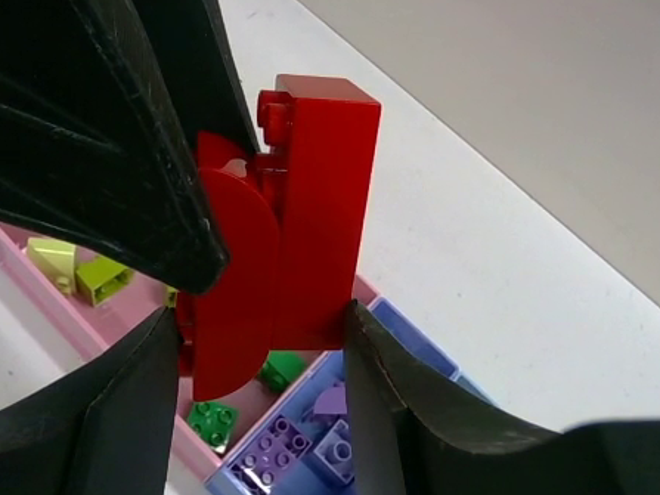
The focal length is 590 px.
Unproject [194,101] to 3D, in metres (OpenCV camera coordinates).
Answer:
(-0.032, -0.035, 0.137)

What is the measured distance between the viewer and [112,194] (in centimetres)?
10.7

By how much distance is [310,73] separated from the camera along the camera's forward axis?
2.022 feet

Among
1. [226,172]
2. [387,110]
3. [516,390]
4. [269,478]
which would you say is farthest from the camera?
[387,110]

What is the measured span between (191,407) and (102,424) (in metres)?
0.344

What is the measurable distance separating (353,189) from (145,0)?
0.062 meters

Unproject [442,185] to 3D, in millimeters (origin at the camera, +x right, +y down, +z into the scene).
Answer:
(111, -62, 594)

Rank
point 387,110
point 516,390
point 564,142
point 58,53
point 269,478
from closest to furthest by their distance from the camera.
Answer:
point 58,53 → point 269,478 → point 516,390 → point 564,142 → point 387,110

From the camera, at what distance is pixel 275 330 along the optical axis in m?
0.147

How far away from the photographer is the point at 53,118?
0.097 metres

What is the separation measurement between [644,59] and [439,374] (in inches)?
18.76

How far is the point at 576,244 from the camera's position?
2.009 feet

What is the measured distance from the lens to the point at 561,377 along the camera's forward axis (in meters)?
0.527

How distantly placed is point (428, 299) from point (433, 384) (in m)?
0.435

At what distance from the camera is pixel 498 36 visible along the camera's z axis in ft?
1.776

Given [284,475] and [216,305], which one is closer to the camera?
[216,305]

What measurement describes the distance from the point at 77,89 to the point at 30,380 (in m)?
0.354

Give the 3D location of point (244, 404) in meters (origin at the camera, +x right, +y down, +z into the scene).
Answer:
(-0.062, 0.114, 0.421)

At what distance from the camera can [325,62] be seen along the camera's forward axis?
0.631 m

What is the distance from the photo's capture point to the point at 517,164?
24.05 inches

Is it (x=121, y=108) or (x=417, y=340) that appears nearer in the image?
(x=121, y=108)

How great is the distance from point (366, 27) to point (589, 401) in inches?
16.75

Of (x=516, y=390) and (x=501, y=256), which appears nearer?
(x=516, y=390)
